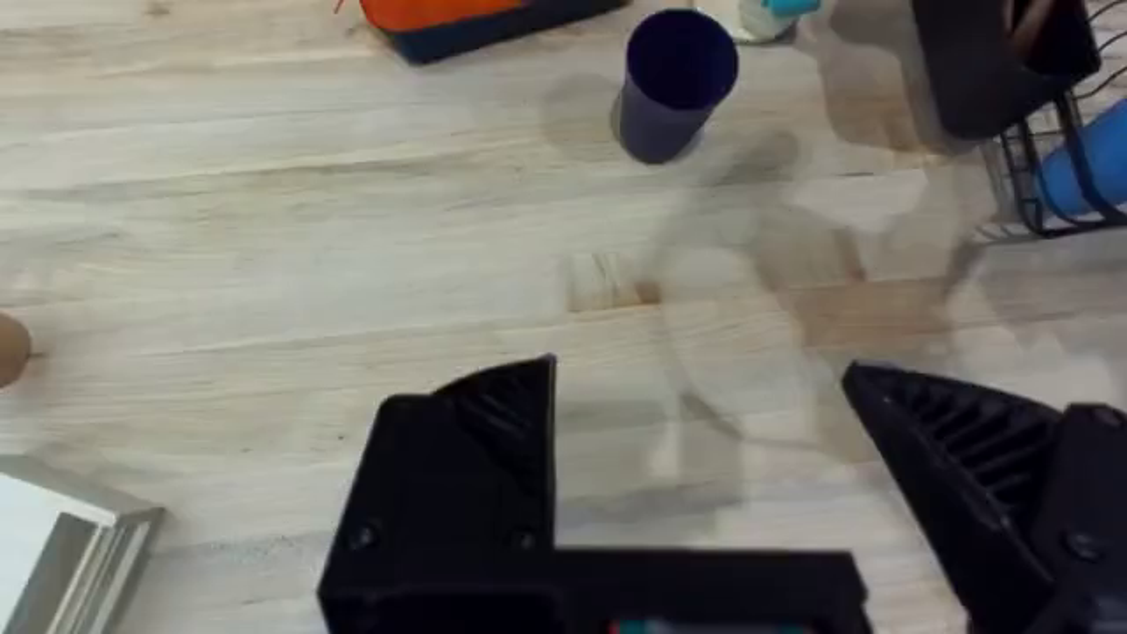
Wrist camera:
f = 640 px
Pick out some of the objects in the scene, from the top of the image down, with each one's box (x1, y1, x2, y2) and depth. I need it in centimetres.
black wire dish rack: [997, 0, 1127, 238]; 53.9 cm
black plastic utensil holder: [914, 0, 1101, 141]; 44.9 cm
blue cup: [616, 9, 740, 164]; 47.4 cm
blue cup: [1037, 99, 1127, 217]; 43.1 cm

